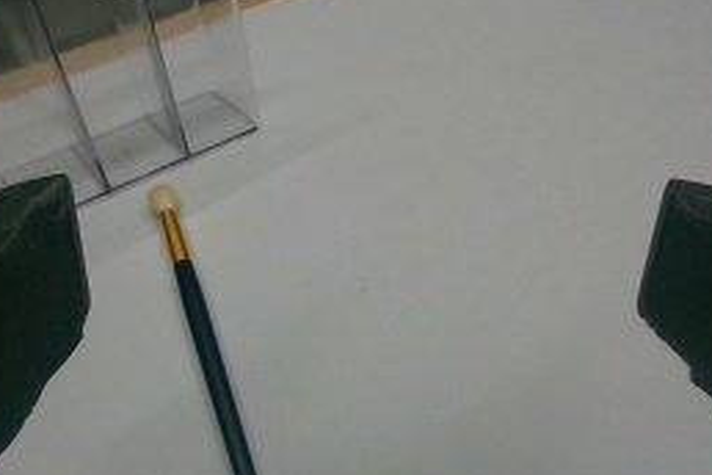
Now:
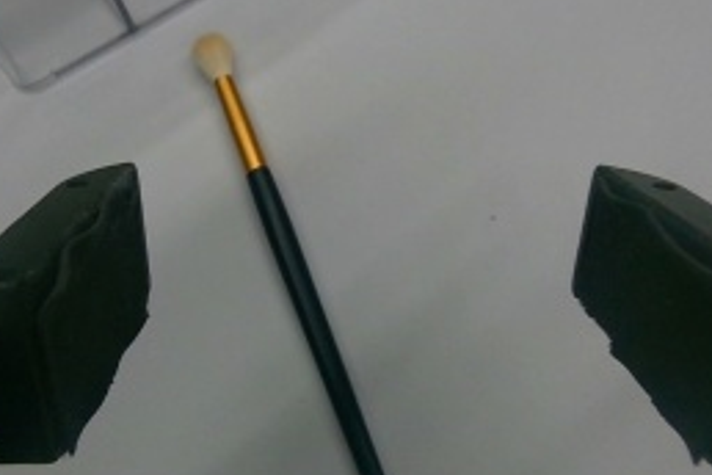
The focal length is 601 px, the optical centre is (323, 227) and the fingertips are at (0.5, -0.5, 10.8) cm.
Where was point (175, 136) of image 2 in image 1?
[126, 253]
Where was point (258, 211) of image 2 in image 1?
[179, 291]
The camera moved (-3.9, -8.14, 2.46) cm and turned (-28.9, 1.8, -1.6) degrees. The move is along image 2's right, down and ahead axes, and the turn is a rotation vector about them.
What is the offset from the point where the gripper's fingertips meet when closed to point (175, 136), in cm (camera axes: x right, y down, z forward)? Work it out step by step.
Match in image 1: (126, 253)
Lens distortion: small
Without the rotation = (126, 253) rotated by (28.9, -1.8, 1.6) degrees = (83, -80)
Parallax in y = -80 - 136 = -216 px
Pixels from centre = -80 - 227 = -307 px
Depth = (focal length * move down - pixels from centre * move ahead) / parallax = (601 * (-8.14) - (-307) * 2.46) / (-216) = (-4892.14 - (-755.22)) / (-216) = -4136.92 / (-216) = 19.2 cm
Right of the camera = (x - centre x) * depth / focal length = (175 - 323) * 19.2 / 601 = -4.7 cm
Down from the camera = (y - centre y) * depth / focal length = (136 - 227) * 19.2 / 601 = -2.9 cm
From the fingertips = (right, down, depth) - fingertips = (-4.7, -2.9, 19.2) - (0.5, -0.5, 10.8) = (-5.2, -2.4, 8.4) cm
Between the fingers? no
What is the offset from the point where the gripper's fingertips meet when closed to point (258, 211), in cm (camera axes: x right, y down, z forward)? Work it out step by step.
Match in image 1: (179, 291)
Lens distortion: small
Without the rotation = (179, 291) rotated by (28.9, -1.8, 1.6) degrees = (149, -32)
Parallax in y = -32 - 211 = -243 px
Pixels from centre = -32 - 227 = -259 px
Depth = (focal length * move down - pixels from centre * move ahead) / parallax = (601 * (-8.14) - (-259) * 2.46) / (-243) = (-4892.14 - (-637.14)) / (-243) = -4255 / (-243) = 17.5 cm
Right of the camera = (x - centre x) * depth / focal length = (258 - 323) * 17.5 / 601 = -1.9 cm
Down from the camera = (y - centre y) * depth / focal length = (211 - 227) * 17.5 / 601 = -0.5 cm
From the fingertips = (right, down, depth) - fingertips = (-1.9, -0.5, 17.5) - (0.5, -0.5, 10.8) = (-2.4, 0.0, 6.7) cm
Between the fingers? no
